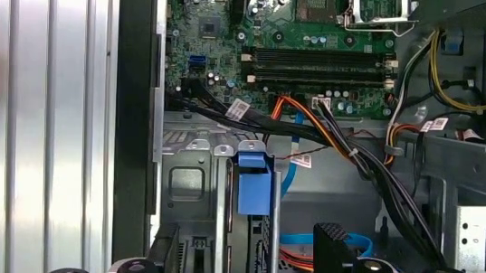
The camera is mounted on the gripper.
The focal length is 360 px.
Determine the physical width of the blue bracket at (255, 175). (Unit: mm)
around 20 mm
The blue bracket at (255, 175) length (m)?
around 0.040 m
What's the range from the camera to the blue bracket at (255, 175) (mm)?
around 229 mm
